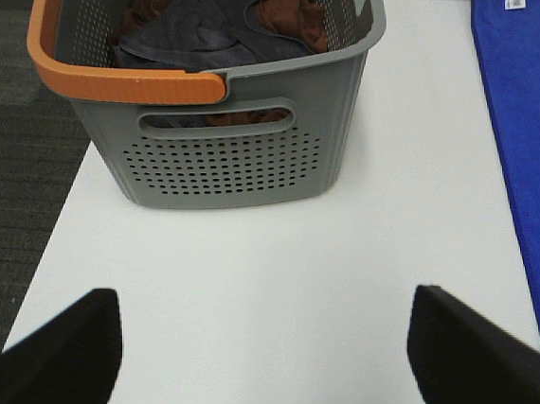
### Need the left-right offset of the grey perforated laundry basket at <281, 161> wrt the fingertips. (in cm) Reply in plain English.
Laterally, the grey perforated laundry basket at <281, 161> lies away from the gripper tips by 2.0 cm right.

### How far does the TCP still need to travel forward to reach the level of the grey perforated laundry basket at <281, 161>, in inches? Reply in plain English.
Projected onto the approach axis, the distance from the fingertips to the grey perforated laundry basket at <281, 161> comes to 11.8 in.

